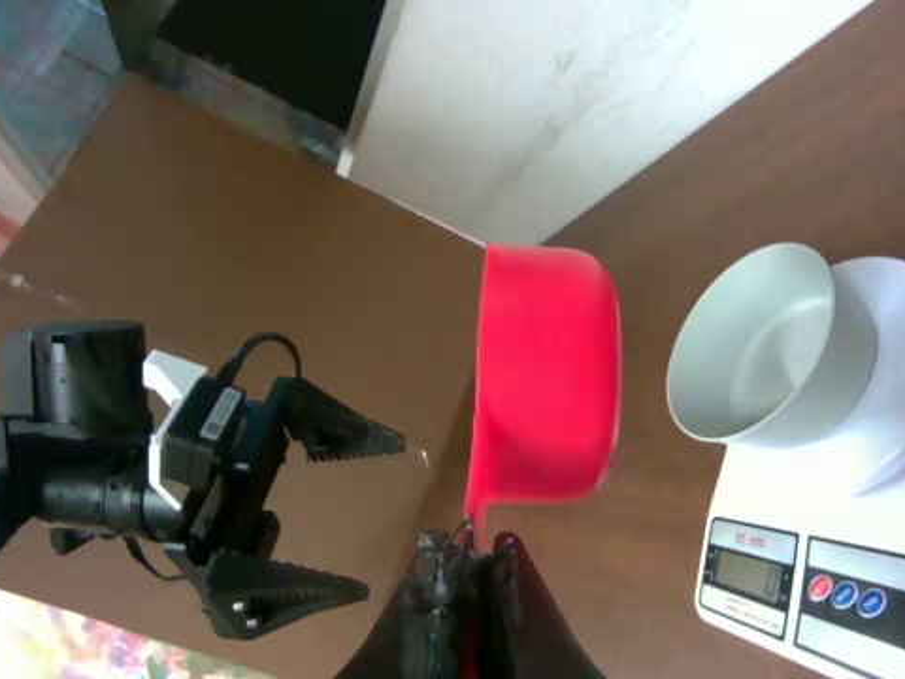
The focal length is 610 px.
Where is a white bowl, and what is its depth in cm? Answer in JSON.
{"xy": [772, 364], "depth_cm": 37.1}
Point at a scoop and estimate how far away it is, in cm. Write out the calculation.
Pixel: (549, 338)
Edge pixels: (538, 503), (558, 247)
Size in pixels = √((558 - 538)² + (503 - 247)²) = 257 px
True size ≈ 5.1 cm
Distance from the camera = focal length × true size / size in pixels = 610 × 5.1 / 257 = 12.1 cm
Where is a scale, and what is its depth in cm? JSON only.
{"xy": [841, 538], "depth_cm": 30.2}
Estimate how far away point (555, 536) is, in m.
0.603
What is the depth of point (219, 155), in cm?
106.0
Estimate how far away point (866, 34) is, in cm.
49.9
